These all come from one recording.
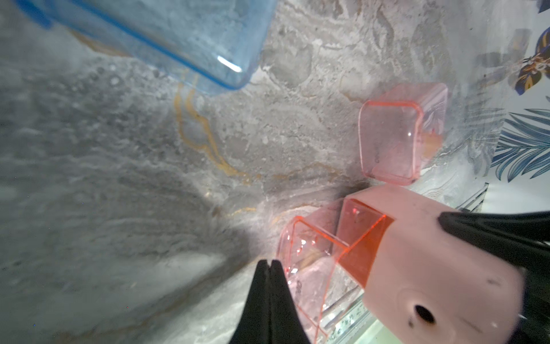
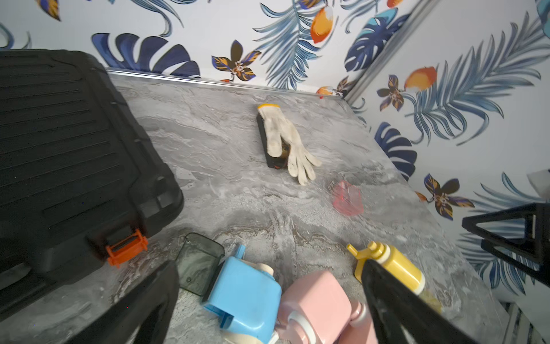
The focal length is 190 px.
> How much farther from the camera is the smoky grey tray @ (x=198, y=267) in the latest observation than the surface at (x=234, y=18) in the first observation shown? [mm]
184mm
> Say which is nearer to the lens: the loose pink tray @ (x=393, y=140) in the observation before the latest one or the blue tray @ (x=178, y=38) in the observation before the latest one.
the blue tray
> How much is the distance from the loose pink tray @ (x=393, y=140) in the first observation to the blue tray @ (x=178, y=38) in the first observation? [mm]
roughly 125mm
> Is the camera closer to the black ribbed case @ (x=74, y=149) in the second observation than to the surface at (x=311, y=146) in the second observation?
yes
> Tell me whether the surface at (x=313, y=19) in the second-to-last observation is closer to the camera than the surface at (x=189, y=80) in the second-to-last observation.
no
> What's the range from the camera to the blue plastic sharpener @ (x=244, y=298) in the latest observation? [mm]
roughly 209mm
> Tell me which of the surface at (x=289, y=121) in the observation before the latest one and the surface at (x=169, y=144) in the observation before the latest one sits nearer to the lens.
the surface at (x=169, y=144) in the observation before the latest one
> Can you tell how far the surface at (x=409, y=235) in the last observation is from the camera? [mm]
roughly 475mm
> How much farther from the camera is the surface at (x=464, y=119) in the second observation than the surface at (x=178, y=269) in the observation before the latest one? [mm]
458mm
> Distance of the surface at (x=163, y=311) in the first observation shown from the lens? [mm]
roughly 82mm
